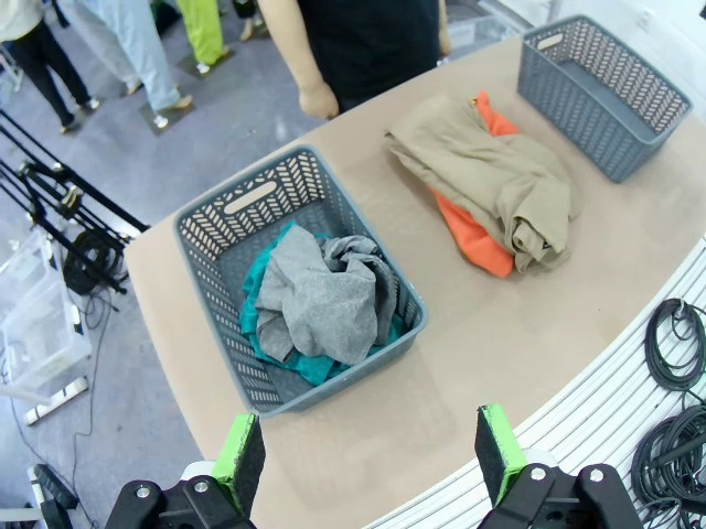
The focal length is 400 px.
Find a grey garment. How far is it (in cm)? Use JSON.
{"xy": [314, 308], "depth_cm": 43.4}
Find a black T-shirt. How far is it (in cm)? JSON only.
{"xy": [371, 44], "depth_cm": 71.4}
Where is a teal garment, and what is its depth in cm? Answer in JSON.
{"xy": [317, 369], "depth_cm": 50.8}
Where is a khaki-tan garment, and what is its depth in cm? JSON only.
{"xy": [511, 182], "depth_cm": 50.5}
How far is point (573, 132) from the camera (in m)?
0.611
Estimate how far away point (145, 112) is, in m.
2.015
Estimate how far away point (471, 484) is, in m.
0.580
